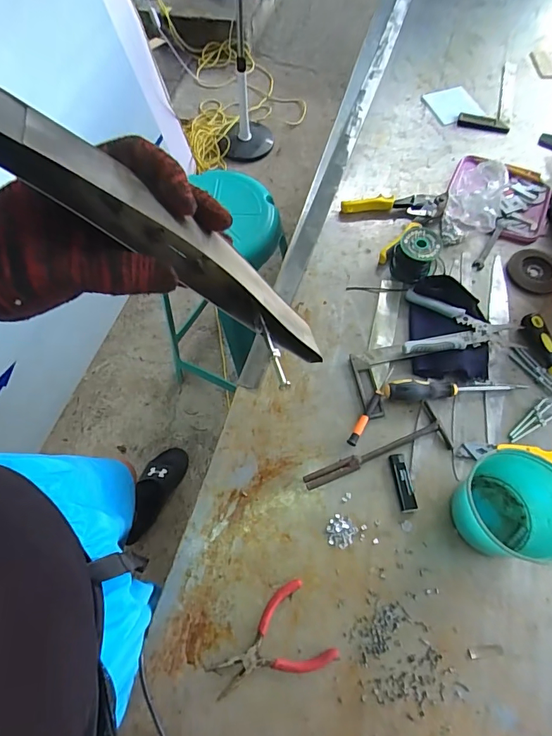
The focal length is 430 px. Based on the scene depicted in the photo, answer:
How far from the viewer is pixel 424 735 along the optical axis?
1.611 ft

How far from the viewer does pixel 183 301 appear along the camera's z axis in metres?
1.630

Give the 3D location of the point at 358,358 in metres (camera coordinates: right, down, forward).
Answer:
(0.135, -0.016, 0.697)

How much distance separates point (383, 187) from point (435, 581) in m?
0.730

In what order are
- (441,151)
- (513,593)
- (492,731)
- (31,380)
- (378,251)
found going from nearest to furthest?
(492,731) → (513,593) → (378,251) → (441,151) → (31,380)

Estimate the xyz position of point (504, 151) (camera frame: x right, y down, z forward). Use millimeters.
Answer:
(491, -465, 917)

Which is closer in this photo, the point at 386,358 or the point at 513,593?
the point at 513,593

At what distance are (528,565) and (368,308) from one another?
0.445 metres

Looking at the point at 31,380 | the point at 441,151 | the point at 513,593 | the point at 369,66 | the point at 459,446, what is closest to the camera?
the point at 513,593

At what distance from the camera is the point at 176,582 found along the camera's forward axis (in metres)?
0.570

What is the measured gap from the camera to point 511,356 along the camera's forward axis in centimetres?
69.4

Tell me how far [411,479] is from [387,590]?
0.151m

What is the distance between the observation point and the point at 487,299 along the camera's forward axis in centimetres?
75.0

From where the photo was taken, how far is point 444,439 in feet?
2.110

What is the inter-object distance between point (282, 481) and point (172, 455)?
839 mm

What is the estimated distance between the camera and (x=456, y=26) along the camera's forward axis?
114.5 cm

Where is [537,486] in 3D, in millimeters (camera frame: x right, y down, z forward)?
(341, 155, 555)

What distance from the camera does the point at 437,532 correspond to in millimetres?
589

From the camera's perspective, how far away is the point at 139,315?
1.666 meters

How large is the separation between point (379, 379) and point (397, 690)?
0.407 m

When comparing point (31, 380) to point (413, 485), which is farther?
point (31, 380)

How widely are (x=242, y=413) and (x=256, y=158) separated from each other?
5.754ft

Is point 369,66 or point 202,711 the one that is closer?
point 202,711
